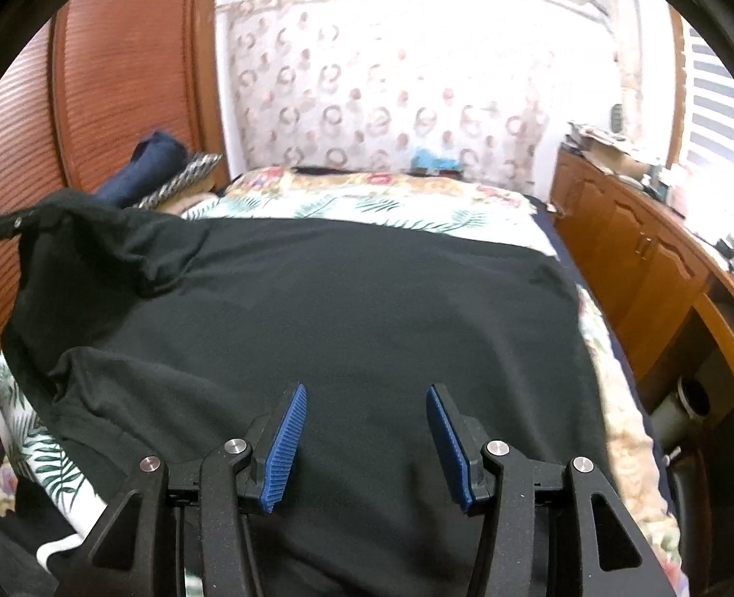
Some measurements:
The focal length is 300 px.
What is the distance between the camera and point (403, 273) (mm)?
250 millimetres

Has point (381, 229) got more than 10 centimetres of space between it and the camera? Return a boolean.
True

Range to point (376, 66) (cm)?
156.3 centimetres

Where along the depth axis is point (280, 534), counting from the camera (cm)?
9.9 centimetres

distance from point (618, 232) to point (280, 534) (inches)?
64.4 inches

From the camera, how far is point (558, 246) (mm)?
926 millimetres

